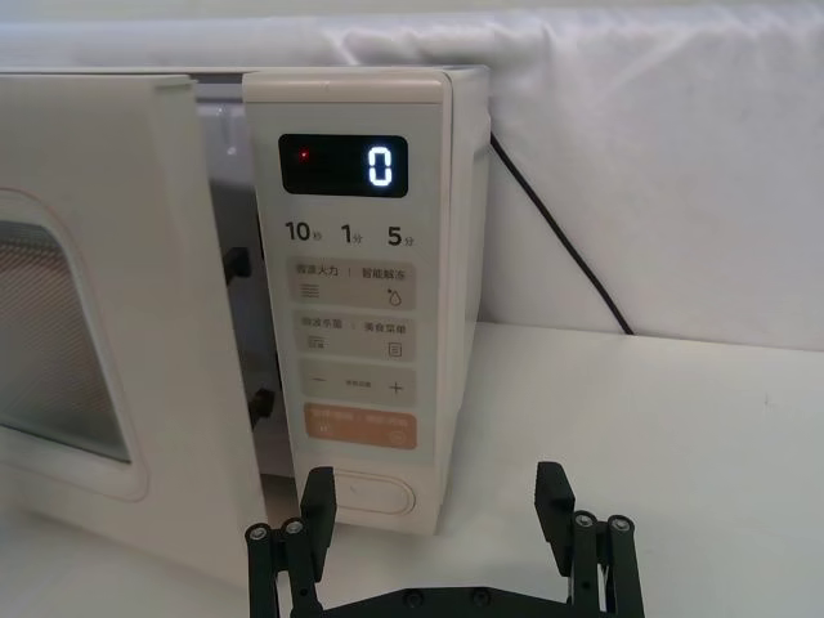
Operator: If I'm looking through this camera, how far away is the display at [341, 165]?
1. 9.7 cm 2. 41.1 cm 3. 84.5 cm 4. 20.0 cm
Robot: 4
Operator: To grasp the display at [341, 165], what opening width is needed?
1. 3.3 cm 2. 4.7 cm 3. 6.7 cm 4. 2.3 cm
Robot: 4
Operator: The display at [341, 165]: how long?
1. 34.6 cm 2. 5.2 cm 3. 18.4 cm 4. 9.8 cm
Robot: 2
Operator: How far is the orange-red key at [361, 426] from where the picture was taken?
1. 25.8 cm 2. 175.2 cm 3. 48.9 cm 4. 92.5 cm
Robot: 1
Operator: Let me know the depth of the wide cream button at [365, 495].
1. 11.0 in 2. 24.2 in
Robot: 1
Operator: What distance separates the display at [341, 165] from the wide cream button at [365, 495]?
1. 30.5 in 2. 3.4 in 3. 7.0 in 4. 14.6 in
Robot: 3
